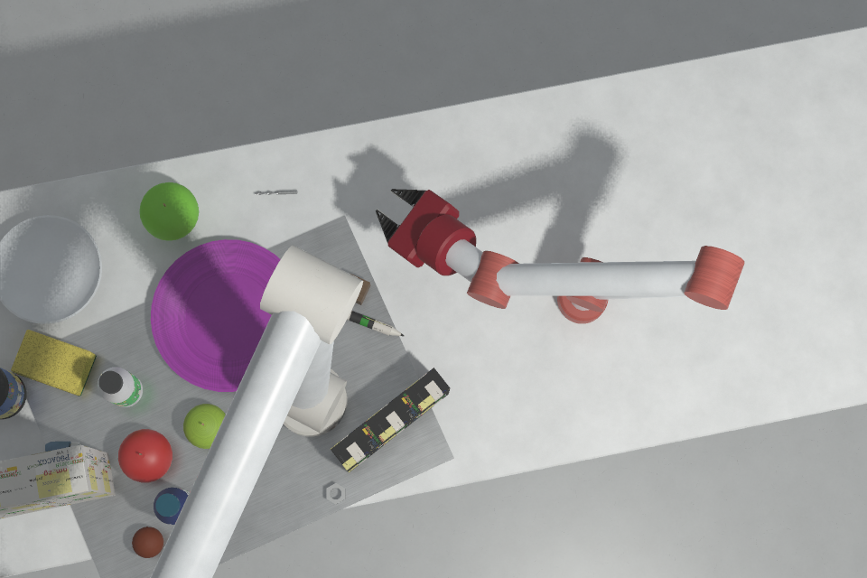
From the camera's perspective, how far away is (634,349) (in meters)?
2.228

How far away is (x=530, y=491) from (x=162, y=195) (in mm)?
1063

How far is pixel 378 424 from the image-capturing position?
2112mm

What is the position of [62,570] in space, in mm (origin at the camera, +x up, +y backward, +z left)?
(-518, -2891, 683)

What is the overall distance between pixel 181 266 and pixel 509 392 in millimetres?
496

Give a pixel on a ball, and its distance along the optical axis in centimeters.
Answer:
[147,542], 213.1 centimeters

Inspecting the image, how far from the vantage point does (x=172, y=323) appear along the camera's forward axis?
2.211 meters

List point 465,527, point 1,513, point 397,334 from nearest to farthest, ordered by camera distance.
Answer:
point 1,513 → point 397,334 → point 465,527

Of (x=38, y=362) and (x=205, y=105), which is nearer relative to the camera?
(x=38, y=362)

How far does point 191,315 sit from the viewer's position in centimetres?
222.0

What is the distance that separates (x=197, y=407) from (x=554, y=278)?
22.24 inches

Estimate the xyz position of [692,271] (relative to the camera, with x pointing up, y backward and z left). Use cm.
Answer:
(2.0, -179.5, -29.6)

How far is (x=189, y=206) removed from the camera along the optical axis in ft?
7.174

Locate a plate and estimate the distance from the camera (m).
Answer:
(212, 312), 2.221 m

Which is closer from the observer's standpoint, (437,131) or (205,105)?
(437,131)

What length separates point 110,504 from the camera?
2180mm

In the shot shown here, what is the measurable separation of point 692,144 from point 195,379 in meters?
0.789

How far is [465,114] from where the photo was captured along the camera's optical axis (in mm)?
2280

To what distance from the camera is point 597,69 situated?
306.0cm
